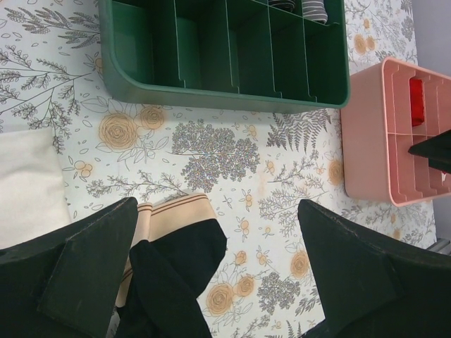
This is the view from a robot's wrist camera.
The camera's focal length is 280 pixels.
Suppose the pink tray seen at (382, 172) gets bumped leftward in the photo. Does that move it toward the centre?
A. yes
B. no
A

Where would the pink tray seen at (382, 172) land, top or bottom, once the image is given a quarter-turn clockwise?
A. top
B. bottom
B

